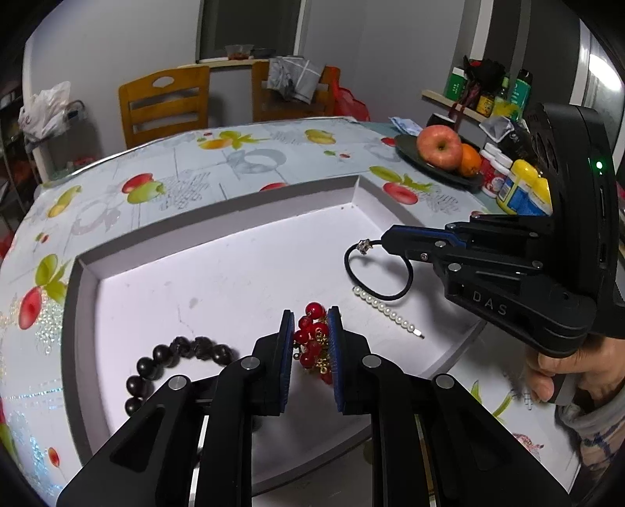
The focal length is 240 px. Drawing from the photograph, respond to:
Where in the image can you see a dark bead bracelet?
[168, 359]

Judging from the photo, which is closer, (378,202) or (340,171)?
(378,202)

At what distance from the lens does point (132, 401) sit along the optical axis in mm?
92

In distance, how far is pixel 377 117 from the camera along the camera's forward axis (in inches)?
43.42

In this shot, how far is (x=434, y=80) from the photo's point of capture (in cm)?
72.4

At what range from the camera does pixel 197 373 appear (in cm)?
12.7

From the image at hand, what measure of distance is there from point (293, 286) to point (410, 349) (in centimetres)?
10.2

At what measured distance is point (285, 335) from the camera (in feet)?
0.301

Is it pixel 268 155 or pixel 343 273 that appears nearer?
pixel 343 273

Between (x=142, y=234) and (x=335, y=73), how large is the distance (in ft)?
3.756

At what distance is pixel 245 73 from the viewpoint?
873mm

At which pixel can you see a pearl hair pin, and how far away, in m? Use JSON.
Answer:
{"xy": [385, 310], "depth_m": 0.177}

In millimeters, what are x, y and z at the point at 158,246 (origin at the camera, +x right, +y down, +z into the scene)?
(-132, -10, 174)

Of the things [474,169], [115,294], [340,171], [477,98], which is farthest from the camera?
[477,98]

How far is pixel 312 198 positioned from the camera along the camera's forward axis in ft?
0.776

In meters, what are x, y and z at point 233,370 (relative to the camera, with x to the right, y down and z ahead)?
(-0.026, 0.036, 0.069)

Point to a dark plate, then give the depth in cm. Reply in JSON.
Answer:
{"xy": [438, 170], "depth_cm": 35.4}

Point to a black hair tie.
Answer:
[377,273]

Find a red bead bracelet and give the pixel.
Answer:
[313, 335]

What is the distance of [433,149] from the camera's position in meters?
0.340

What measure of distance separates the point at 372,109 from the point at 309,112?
38.0 cm

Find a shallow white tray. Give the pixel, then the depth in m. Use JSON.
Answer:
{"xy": [219, 238], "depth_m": 0.206}

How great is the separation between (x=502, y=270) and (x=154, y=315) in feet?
0.735
